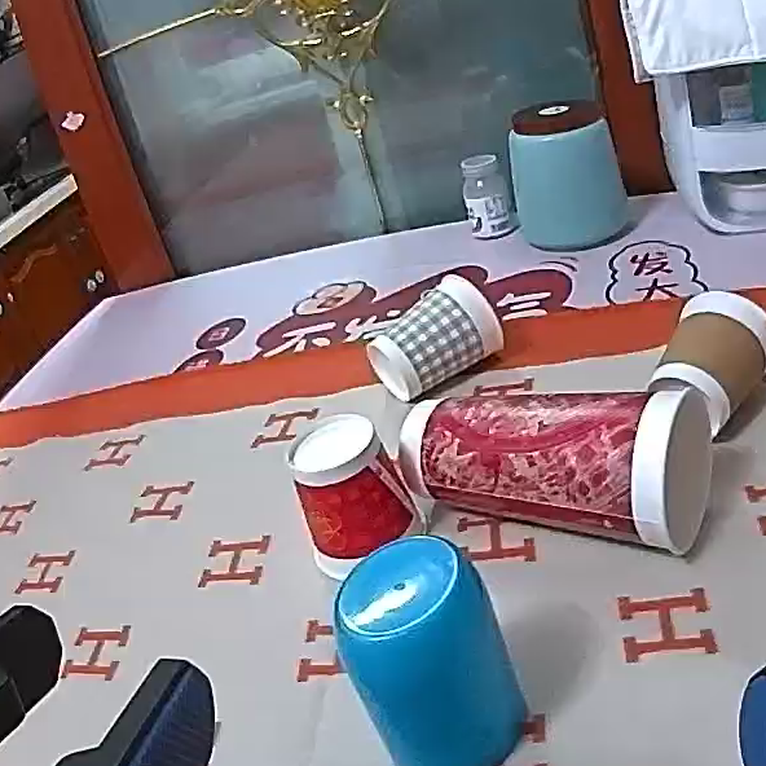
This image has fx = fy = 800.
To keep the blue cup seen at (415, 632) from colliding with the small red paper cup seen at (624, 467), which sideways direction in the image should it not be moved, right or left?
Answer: right
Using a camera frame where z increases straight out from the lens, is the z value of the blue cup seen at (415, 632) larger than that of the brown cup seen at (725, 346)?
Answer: no
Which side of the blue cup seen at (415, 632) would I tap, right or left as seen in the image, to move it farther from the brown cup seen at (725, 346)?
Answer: right
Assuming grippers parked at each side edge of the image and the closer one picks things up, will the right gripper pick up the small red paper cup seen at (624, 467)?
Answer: yes
